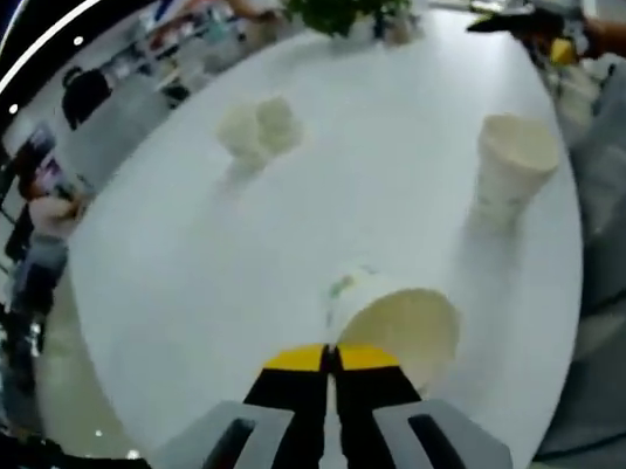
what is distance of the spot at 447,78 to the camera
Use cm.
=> 39.0 cm
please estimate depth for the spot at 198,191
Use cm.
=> 38.9 cm
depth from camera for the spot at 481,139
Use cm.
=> 15.5 cm
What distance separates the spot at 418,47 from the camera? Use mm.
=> 542 mm
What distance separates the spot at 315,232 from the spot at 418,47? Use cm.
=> 69.5 cm
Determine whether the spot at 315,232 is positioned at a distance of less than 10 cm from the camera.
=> Nope
